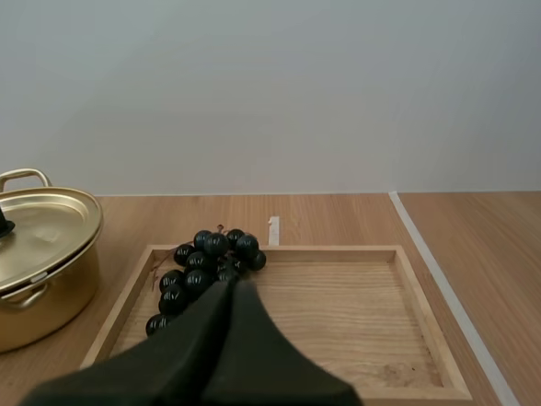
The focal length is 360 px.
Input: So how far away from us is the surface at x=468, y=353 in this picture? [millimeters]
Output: 276 mm, roughly.
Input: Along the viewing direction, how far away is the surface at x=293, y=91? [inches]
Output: 17.1 in, roughly.
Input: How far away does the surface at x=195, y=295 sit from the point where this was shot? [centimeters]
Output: Somewhere near 27.0 cm.
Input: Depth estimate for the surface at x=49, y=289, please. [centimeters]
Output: 27.7 cm or so.
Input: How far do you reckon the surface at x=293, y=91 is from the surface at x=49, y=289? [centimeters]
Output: It's about 32.5 cm.
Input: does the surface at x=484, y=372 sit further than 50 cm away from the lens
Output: No
